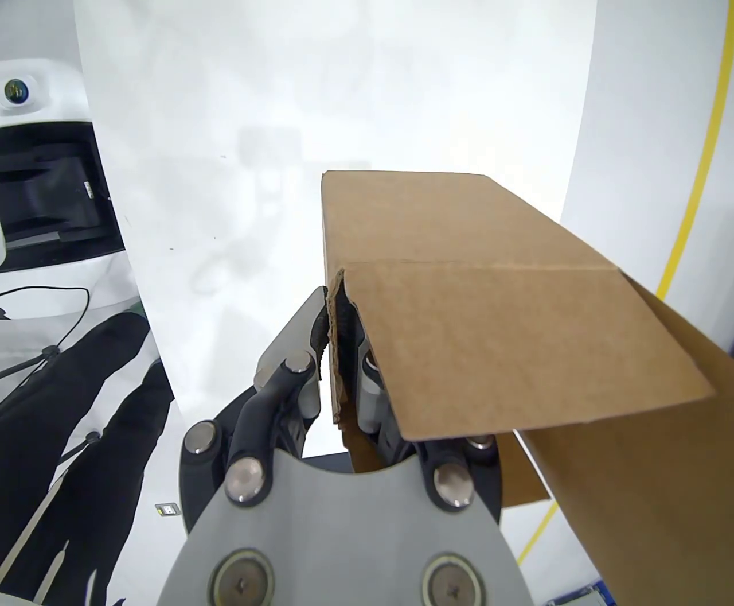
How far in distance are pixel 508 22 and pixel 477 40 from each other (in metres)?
0.044

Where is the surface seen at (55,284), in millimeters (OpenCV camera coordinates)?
(-717, -32, 637)

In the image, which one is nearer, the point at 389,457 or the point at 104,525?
the point at 389,457

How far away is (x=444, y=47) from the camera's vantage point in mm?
292

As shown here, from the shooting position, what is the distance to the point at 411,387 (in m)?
0.066

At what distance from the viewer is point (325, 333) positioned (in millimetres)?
109

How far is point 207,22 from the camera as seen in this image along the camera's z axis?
255 mm

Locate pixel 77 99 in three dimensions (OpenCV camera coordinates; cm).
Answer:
(-57.9, -42.2, 53.2)

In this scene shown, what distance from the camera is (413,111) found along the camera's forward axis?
1.033 feet

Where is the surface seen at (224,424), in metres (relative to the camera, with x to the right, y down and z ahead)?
(-0.037, 0.037, 0.081)

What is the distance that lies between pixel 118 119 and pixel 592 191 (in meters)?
1.518

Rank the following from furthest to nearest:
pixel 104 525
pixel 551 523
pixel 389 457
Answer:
pixel 551 523 → pixel 104 525 → pixel 389 457

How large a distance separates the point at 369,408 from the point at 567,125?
0.466 m

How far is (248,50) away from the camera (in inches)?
10.64

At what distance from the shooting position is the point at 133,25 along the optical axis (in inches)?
9.61

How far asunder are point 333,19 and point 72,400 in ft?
2.914

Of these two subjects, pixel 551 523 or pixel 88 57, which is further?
pixel 551 523

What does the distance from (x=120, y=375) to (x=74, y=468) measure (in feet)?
2.399

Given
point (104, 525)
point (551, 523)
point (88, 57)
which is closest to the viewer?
point (88, 57)

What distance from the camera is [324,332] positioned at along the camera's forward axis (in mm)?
109

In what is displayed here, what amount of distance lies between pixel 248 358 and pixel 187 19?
40.3 centimetres

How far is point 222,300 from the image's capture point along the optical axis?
37.2 cm

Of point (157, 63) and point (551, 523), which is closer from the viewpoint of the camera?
point (157, 63)
